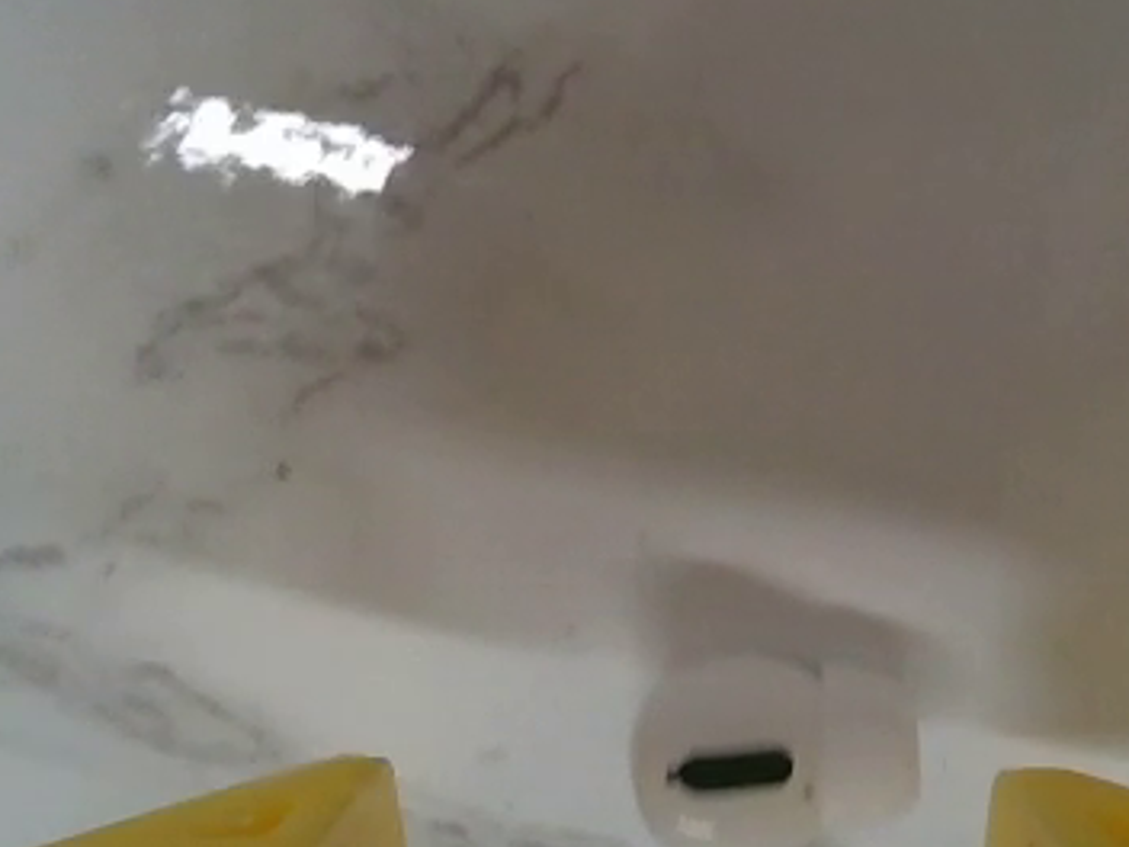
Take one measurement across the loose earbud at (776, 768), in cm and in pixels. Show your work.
True size ≈ 1.8 cm
Endpoints: (664, 682), (852, 827)
Size in pixels = √((852 - 664)² + (827 - 682)²) = 237 px
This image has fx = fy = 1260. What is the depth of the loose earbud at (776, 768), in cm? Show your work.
Distance = focal length · true size / size in pixels = 1260 · 1.8 / 237 = 9.6 cm
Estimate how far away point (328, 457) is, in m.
0.096
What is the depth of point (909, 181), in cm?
7.7
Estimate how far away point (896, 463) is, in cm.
8.8
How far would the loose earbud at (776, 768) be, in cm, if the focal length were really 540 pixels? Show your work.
Distance = focal length · true size / size in pixels = 540 · 1.8 / 237 = 4.1 cm
